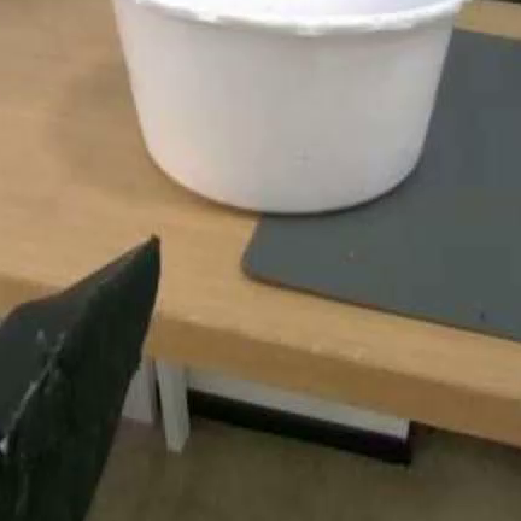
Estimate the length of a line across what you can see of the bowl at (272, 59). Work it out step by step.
Actual size ~ 18.7 cm
Edge pixels: (121, 48), (442, 73)
Size in the image = sqrt((442 - 121)**2 + (73 - 48)**2) = 322 px
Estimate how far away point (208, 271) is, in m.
0.318
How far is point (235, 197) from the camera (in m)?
0.348
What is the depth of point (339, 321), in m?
0.295
